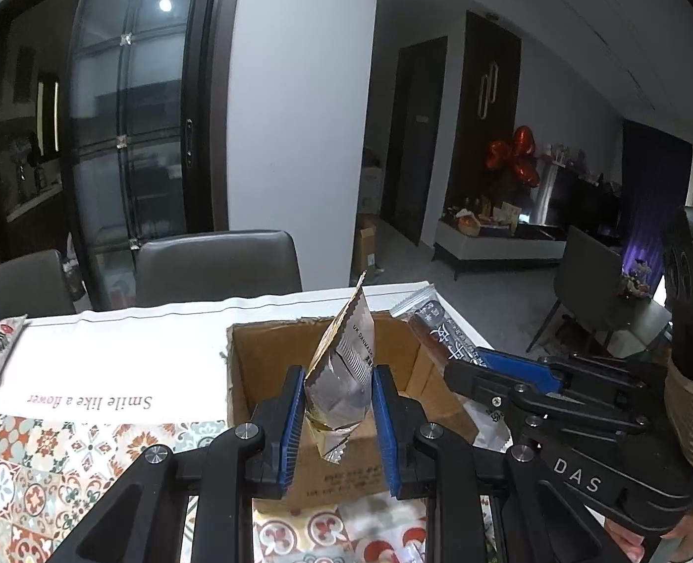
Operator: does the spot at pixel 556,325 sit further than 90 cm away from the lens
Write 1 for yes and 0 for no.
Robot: 1
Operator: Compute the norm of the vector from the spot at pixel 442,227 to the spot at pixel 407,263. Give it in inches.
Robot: 16.9
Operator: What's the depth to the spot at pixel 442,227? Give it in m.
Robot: 2.454
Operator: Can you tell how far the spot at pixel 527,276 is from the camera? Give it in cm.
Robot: 263.9
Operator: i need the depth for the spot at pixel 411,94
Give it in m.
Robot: 2.756
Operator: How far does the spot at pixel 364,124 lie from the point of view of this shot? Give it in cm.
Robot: 122.4
